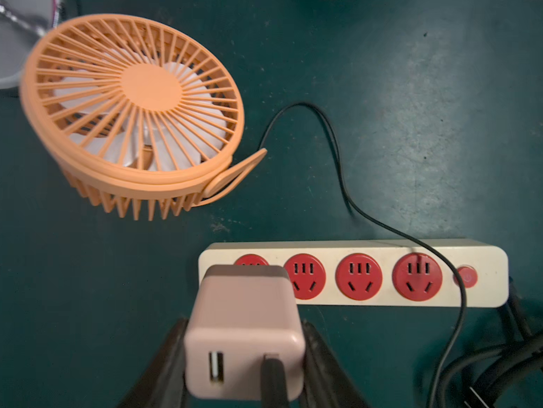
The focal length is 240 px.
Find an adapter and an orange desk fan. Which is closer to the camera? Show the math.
Adapter: pixel (243, 327), depth: about 7.4 cm
Orange desk fan: pixel (131, 99), depth: about 14.4 cm
Comparison: 7.4 < 14.4
Answer: adapter
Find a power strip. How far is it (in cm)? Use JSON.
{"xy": [395, 276], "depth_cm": 19.2}
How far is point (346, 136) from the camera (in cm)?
22.3
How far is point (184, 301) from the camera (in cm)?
24.5
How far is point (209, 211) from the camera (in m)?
0.241
